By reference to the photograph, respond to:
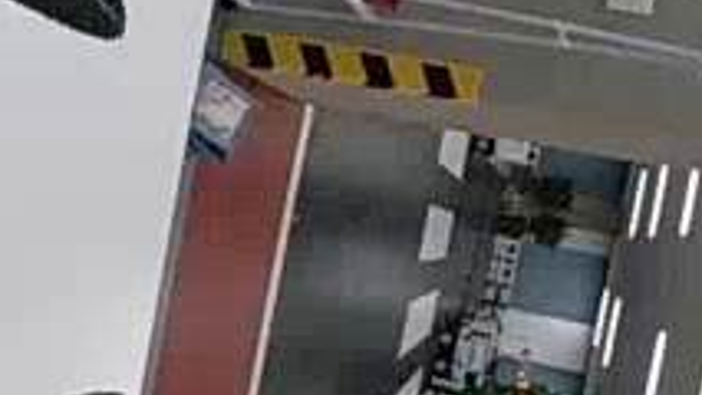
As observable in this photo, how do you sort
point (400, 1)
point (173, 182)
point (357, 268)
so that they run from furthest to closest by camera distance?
point (357, 268), point (400, 1), point (173, 182)

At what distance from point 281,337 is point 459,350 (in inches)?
240.75

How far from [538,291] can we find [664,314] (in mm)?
5703

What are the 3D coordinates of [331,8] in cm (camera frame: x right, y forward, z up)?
(-5.2, 207.7, 54.5)

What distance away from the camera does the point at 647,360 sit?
830.6cm

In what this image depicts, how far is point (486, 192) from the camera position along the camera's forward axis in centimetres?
1073.0

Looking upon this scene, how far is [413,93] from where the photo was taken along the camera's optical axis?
2.083 m

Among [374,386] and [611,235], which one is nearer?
[374,386]

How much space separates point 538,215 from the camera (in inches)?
536.71

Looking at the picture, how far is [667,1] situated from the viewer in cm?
186.1

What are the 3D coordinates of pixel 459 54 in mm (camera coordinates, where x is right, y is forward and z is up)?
(309, 2001, 403)

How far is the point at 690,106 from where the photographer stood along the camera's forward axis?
1.828m

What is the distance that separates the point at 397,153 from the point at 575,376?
10166 millimetres

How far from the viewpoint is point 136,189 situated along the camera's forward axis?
447 millimetres

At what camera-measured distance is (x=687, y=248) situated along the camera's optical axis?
7511 millimetres

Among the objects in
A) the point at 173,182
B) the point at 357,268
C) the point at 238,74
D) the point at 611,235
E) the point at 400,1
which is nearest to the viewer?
the point at 173,182

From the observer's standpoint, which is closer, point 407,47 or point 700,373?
point 407,47

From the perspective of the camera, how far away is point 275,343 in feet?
10.747

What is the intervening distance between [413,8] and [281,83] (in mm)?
661

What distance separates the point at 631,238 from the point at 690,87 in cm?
1043.2

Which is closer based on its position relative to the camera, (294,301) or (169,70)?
(169,70)

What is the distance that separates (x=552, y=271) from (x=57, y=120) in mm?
14069

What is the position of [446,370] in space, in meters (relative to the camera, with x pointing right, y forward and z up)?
(1.257, 9.189, -2.257)
